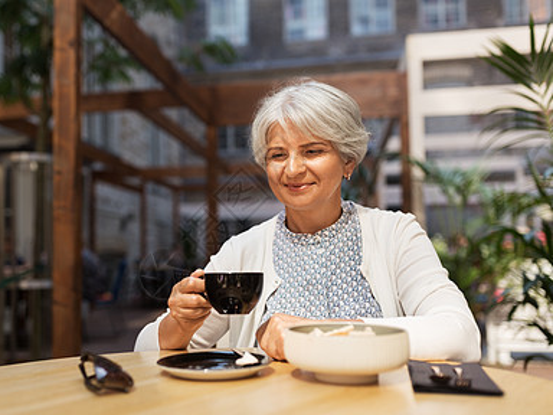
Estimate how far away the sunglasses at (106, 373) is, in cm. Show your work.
Edges: (78, 365), (132, 389)
Physical size ≈ 8.7 cm
Apparent size = √((132 − 78)² + (389 − 365)²) = 59 px
Focal length ≈ 550 px
Depth = focal length × physical size ÷ apparent size = 550 × 8.7 ÷ 59 = 81.1 cm
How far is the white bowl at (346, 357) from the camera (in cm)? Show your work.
Edges: (284, 353), (410, 353)
Physical size ≈ 18.0 cm
Apparent size = 410 − 284 = 126 px
Depth = focal length × physical size ÷ apparent size = 550 × 18.0 ÷ 126 = 78.6 cm
